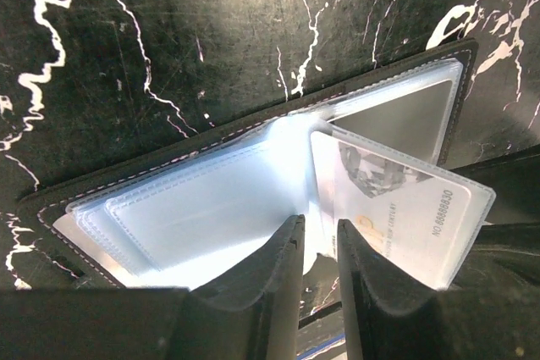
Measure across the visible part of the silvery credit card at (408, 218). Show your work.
True span ~ 5.9 cm
Endpoints: (318, 183), (471, 244)
Apparent span = sqrt((471 - 318)**2 + (244 - 183)**2) = 165 px
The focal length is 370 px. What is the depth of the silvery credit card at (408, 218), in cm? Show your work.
Depth = focal length * true span / apparent span = 370 * 5.9 / 165 = 13.2 cm
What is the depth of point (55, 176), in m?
0.098
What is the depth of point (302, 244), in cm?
14.2
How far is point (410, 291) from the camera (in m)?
0.075
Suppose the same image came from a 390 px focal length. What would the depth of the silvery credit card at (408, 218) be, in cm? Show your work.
Depth = focal length * true span / apparent span = 390 * 5.9 / 165 = 13.9 cm
